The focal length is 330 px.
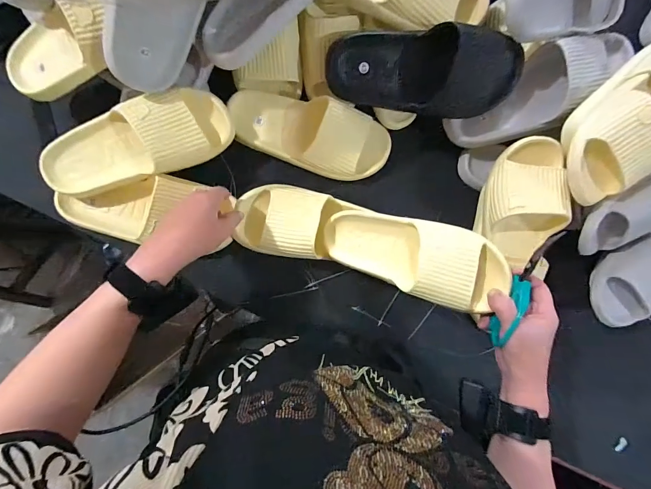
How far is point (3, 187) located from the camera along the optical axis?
0.546 metres

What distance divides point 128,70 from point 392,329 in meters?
0.490

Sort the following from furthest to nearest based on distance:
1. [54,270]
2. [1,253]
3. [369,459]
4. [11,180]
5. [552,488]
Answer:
[54,270], [1,253], [11,180], [552,488], [369,459]

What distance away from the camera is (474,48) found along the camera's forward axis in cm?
43.0

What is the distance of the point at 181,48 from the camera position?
16.15 inches

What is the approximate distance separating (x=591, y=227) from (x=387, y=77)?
36.2 centimetres

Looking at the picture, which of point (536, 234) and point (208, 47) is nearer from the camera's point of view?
point (208, 47)

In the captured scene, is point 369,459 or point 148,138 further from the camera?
point 148,138

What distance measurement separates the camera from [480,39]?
1.388 ft

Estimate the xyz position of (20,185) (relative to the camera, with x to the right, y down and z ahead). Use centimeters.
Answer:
(-51.7, -9.9, 56.6)

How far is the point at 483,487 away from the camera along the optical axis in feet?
0.738

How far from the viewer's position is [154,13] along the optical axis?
0.372 m

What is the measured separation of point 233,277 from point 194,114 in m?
0.237

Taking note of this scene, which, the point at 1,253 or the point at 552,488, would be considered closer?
the point at 552,488

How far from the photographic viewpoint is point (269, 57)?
1.592 feet

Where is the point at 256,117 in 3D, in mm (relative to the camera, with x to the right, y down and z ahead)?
(-104, -188, 498)

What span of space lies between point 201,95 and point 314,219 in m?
0.227

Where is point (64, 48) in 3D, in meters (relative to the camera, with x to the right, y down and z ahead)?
(-0.342, -0.256, 0.437)

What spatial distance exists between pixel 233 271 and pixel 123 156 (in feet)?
0.713

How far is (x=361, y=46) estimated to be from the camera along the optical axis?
44.8 cm

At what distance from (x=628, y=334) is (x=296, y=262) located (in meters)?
0.745

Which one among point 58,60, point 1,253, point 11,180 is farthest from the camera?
point 1,253

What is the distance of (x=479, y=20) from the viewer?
1.550ft
